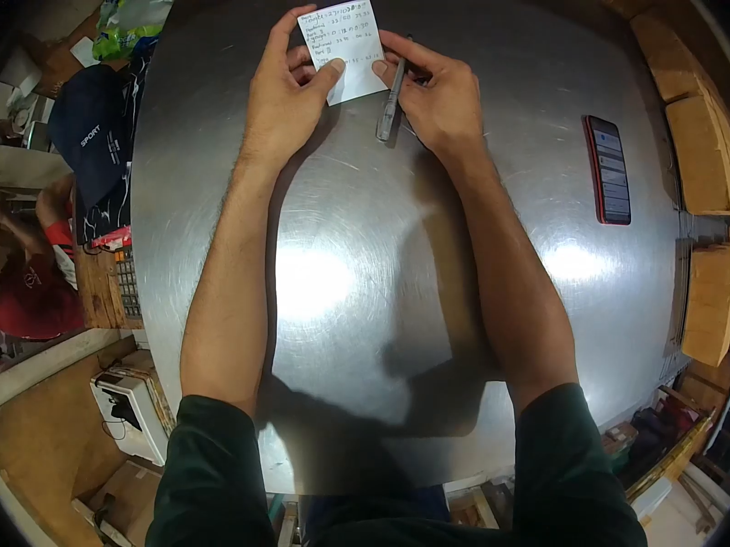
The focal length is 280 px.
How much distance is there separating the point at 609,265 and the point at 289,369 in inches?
17.88

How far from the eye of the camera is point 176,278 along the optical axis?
0.275 metres

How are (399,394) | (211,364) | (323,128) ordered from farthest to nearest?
(399,394) > (323,128) > (211,364)

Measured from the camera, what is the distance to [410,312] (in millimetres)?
296

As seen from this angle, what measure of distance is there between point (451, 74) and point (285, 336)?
309 millimetres

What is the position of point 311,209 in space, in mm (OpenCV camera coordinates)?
(-54, -66, 278)

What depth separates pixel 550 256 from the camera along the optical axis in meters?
0.291

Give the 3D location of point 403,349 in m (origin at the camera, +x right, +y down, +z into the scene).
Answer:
(0.042, 0.084, 0.301)

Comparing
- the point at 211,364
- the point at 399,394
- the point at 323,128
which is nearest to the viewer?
the point at 211,364

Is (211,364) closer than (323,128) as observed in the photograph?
Yes

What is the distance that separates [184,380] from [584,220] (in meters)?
0.502

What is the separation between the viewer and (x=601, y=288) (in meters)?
0.296

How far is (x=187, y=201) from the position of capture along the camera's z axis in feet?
0.882

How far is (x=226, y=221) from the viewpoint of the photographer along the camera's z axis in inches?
8.45

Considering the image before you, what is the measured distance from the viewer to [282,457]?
1.005ft

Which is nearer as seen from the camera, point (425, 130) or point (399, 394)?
point (425, 130)

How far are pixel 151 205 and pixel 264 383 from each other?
0.257 metres

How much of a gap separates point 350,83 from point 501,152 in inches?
7.47

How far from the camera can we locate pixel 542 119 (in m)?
0.280

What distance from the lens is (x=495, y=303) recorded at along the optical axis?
0.256 meters

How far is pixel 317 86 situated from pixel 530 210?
26.7 cm

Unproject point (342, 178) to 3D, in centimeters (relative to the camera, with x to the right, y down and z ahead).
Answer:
(-2.2, -9.7, 27.4)
